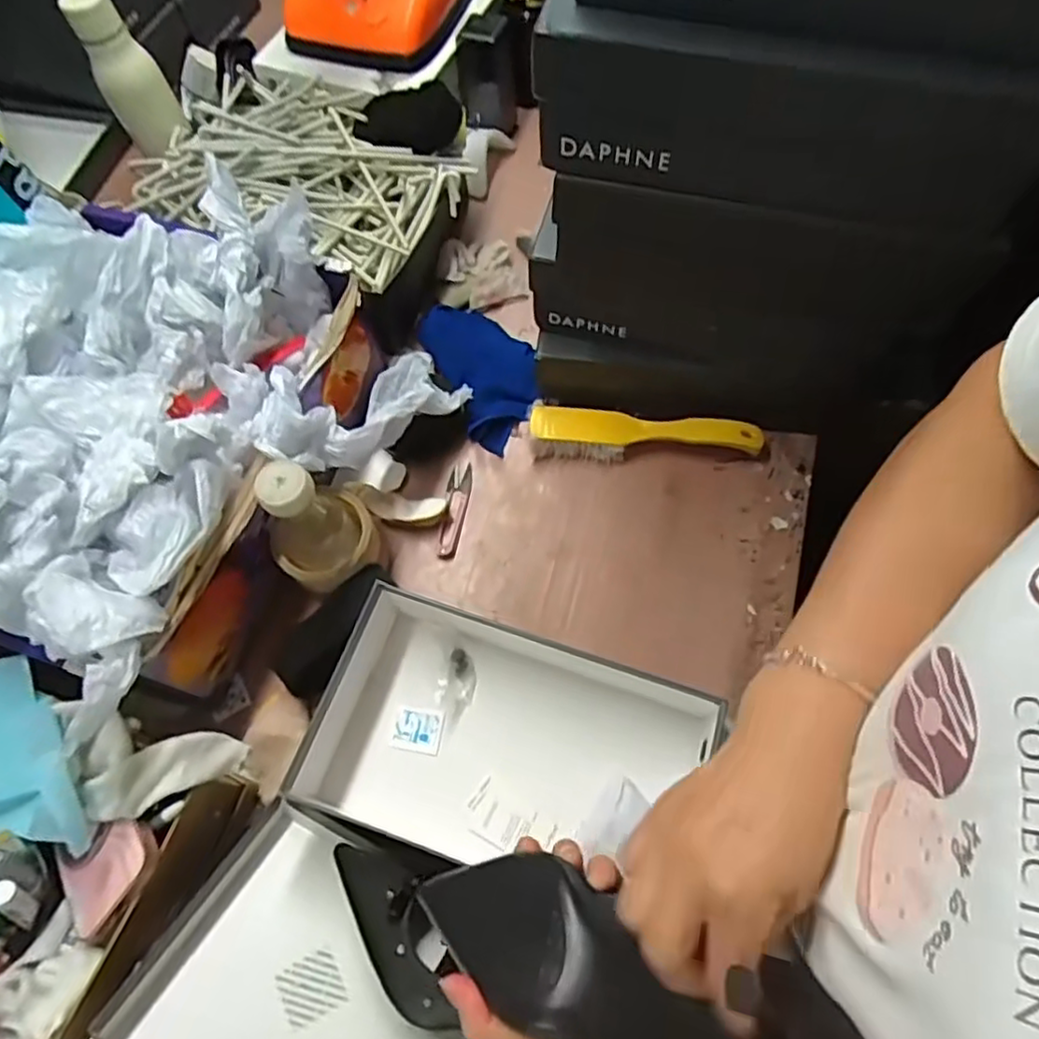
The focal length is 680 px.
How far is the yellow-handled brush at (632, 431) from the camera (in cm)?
67.9
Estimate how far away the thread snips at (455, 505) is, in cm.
68.2
